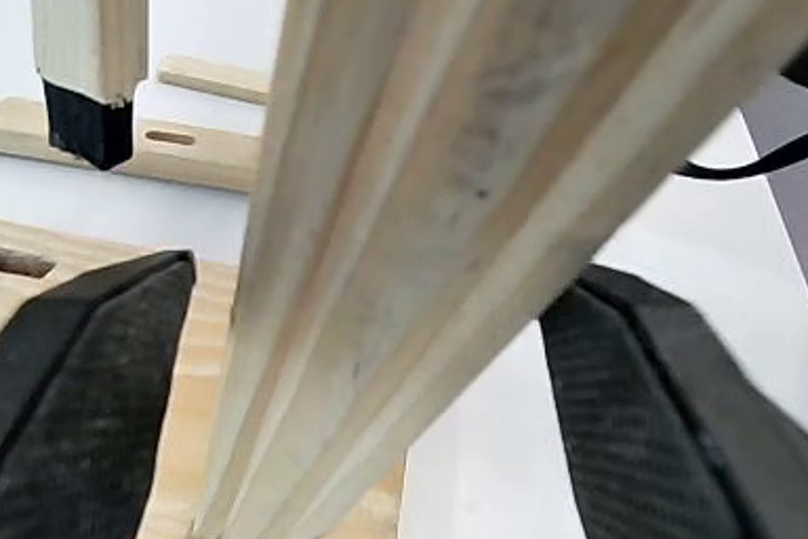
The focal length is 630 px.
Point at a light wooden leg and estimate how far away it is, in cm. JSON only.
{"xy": [524, 28], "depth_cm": 5.8}
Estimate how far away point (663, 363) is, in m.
0.064
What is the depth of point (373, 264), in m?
0.078
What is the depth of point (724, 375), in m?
0.063
